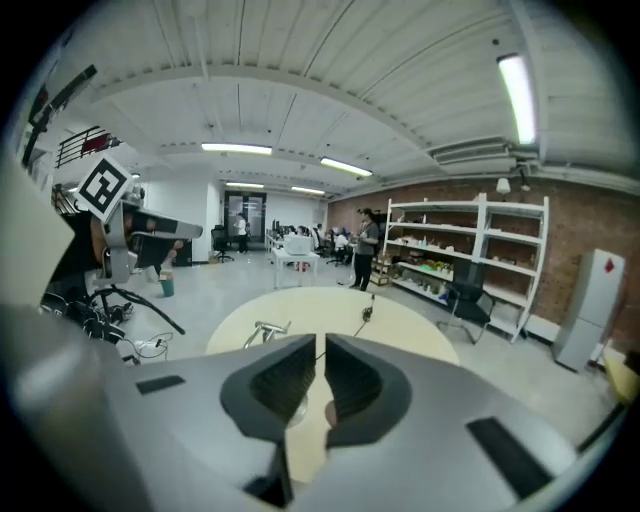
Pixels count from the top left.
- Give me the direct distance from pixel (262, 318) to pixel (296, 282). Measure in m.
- about 2.48 m
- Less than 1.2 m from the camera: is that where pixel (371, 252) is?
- no
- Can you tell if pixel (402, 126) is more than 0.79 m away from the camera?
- yes
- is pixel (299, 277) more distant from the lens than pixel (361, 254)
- yes
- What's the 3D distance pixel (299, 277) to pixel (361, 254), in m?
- about 1.49 m
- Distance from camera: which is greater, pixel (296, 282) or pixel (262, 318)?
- pixel (296, 282)
